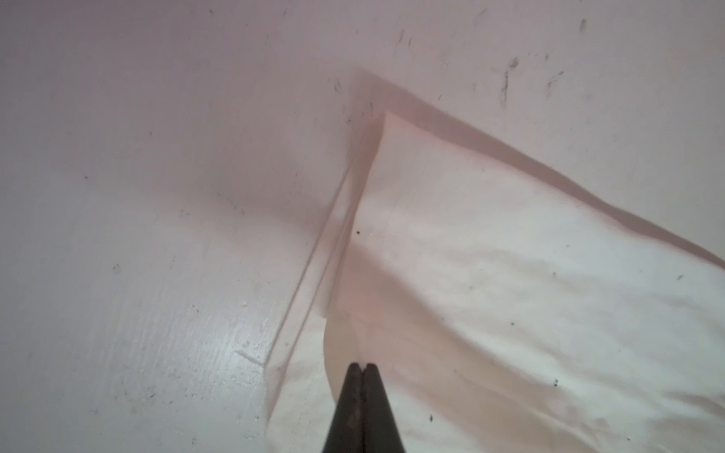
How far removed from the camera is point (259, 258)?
0.453ft

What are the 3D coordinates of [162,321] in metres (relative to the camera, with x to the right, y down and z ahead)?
(-0.097, 0.043, 0.136)

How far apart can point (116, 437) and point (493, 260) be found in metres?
0.21

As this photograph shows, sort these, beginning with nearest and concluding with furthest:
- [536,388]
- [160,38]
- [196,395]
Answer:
[160,38] → [196,395] → [536,388]

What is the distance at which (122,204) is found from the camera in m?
0.13

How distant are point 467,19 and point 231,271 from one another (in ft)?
0.54

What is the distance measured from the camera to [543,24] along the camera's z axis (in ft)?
0.47

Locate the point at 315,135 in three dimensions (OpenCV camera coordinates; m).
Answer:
(-0.023, -0.041, 0.134)

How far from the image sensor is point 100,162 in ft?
0.40

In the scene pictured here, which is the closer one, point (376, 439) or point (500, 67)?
point (376, 439)

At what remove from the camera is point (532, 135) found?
150 millimetres

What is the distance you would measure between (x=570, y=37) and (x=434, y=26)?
7.5cm

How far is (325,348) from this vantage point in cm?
14.8

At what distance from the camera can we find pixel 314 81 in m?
0.13

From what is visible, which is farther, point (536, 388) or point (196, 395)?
point (536, 388)

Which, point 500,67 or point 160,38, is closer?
point 160,38

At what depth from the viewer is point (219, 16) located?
12.2cm

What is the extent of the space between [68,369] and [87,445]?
1.51 inches

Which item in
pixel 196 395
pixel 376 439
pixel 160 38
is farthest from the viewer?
pixel 196 395

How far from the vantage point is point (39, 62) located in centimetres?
11.5

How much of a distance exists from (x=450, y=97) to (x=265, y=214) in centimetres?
10.7

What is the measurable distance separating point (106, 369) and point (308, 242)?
0.367ft

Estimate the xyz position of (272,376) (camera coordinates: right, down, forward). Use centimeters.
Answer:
(-4.7, 7.3, 14.7)
